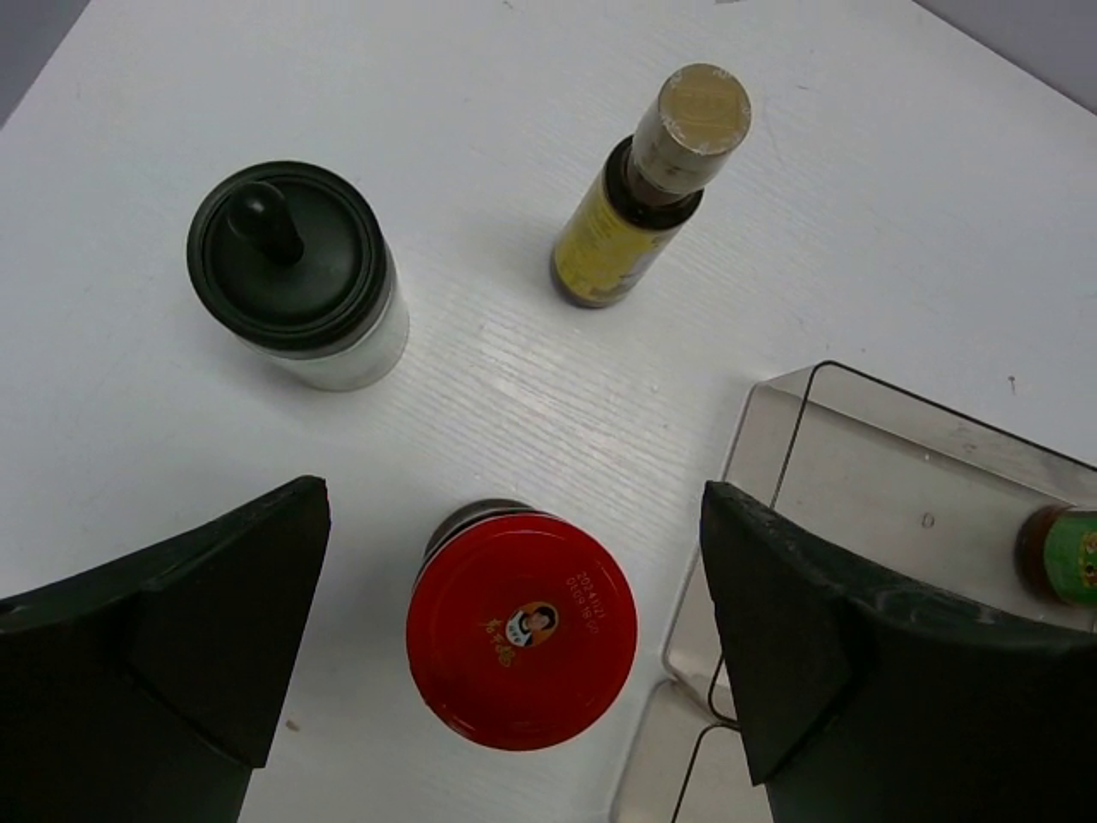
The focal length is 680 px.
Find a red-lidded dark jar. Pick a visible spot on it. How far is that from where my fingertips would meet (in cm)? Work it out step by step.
Where the fingertips would meet: pixel (511, 494), depth: about 14.9 cm
Red-lidded dark jar: pixel (523, 609), depth: about 18.8 cm
Ahead = object depth - fingertip depth = 18.8 - 14.9 = 3.9 cm
Right of the fingertips: about 0.2 cm
Down from the fingertips: about 3.7 cm
Total distance = sqrt(ahead^2 + right^2 + down^2) = sqrt(3.9^2 + 0.2^2 + 3.7^2) = 5.4 cm
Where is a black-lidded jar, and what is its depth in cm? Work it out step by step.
Pixel: (292, 266)
Edges: (249, 345), (364, 201)
Size in the image = sqrt((364 - 249)^2 + (345 - 201)^2) = 184 px
True size: about 6.0 cm
Distance from the camera = focal length * true size / size in the image = 680 * 6.0 / 184 = 22.2 cm
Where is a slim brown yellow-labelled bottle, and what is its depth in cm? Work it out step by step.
Pixel: (645, 192)
Edges: (608, 156), (687, 216)
Size in the image = sqrt((687 - 608)^2 + (216 - 156)^2) = 99 px
True size: about 3.4 cm
Distance from the camera = focal length * true size / size in the image = 680 * 3.4 / 99 = 23.4 cm
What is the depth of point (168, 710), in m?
0.09
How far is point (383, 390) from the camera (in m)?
0.32
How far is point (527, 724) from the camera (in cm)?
18.5
